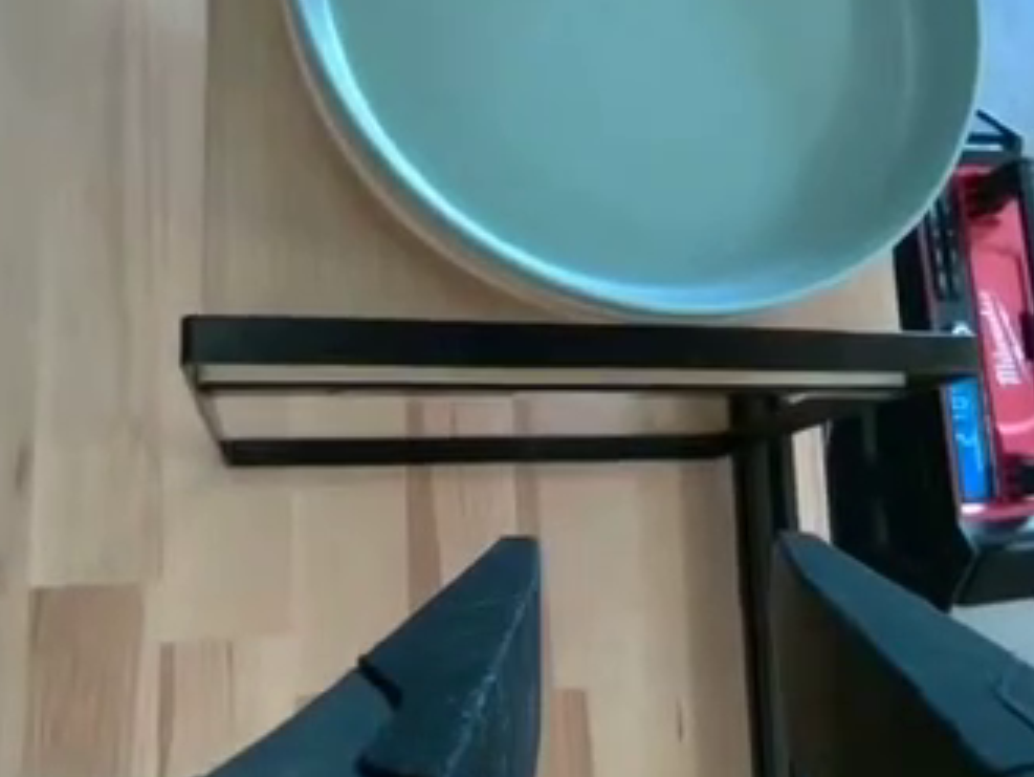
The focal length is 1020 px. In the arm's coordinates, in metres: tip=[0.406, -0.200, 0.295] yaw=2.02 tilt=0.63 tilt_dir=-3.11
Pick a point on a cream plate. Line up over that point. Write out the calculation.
Cream plate: at (369, 152)
Where the gripper would land: (375, 613)
Gap right in the picture ~ -0.024 m
Gap up in the picture ~ 0.099 m
Picture right, in the arm's axes = (cos(yaw), sin(yaw)) = (cos(2.02), sin(2.02)) = (-0.434, 0.901)
Picture up, in the arm's axes = (-sin(yaw), cos(yaw)) = (-0.901, -0.434)
Move = gap right * picture right + gap up * picture up = -0.024 * (-0.434, 0.901) + 0.099 * (-0.901, -0.434) = (-0.079, -0.065) m
Target = tip + move = (0.406, -0.200) + (-0.079, -0.065) = (0.327, -0.265) m
Length of the move = sqrt((-0.079)**2 + (-0.065)**2) = 0.102 m
Lined up already (within 0.02 m)? 0.102 >= 0.02, so no
